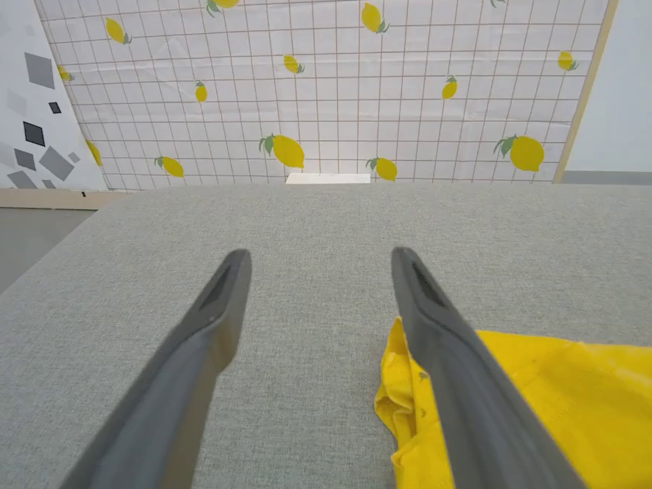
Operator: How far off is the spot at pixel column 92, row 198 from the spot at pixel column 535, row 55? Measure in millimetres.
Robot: roughly 1237 millimeters
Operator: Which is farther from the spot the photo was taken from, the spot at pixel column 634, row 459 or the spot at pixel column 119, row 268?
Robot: the spot at pixel column 119, row 268
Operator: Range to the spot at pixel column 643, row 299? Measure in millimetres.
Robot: roughly 252 millimeters
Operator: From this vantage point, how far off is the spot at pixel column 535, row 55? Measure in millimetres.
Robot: roughly 749 millimeters
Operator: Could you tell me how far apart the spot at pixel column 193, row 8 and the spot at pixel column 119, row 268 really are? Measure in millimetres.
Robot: roughly 694 millimeters
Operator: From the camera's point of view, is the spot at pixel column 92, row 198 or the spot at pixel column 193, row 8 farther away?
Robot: the spot at pixel column 92, row 198
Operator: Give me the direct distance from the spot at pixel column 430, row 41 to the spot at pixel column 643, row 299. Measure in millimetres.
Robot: roughly 683 millimeters
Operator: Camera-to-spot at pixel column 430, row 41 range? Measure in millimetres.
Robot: roughly 750 millimeters
